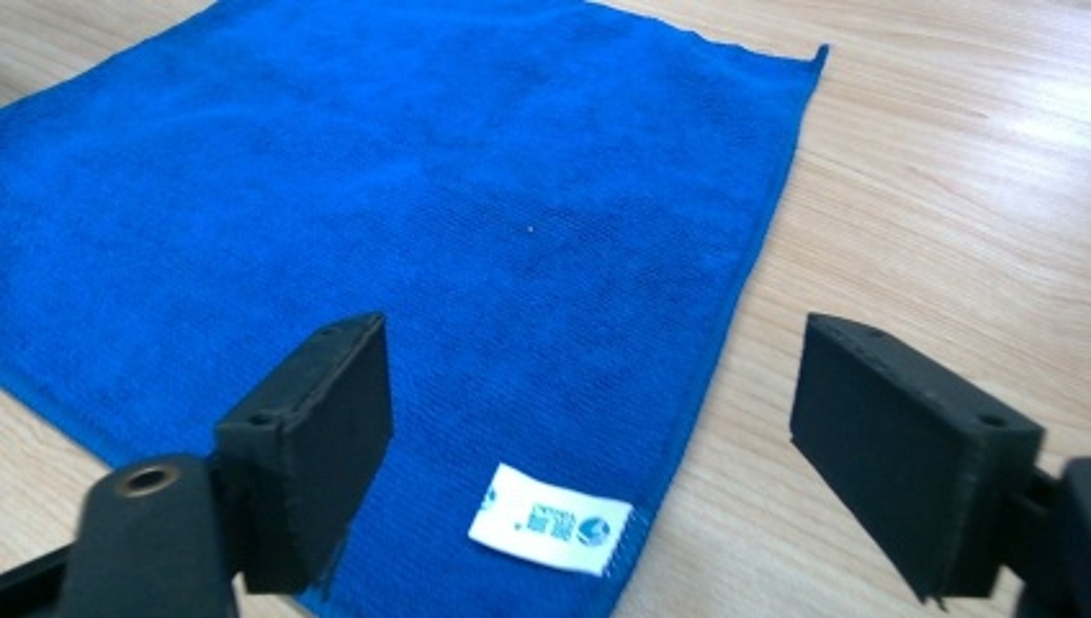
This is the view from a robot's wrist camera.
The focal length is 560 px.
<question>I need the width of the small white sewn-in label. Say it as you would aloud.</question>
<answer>two centimetres</answer>
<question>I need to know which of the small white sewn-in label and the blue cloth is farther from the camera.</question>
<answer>the blue cloth</answer>
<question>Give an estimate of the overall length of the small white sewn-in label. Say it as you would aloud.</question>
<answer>four centimetres</answer>
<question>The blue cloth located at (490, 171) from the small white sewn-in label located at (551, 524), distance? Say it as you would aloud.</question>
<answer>fourteen centimetres</answer>
